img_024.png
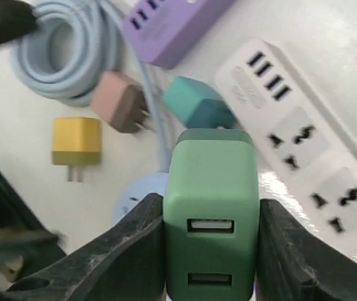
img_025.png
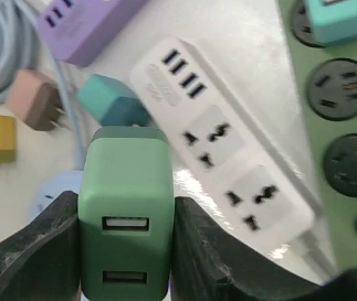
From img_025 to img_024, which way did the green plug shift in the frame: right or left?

right

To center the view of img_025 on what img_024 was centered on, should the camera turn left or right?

left

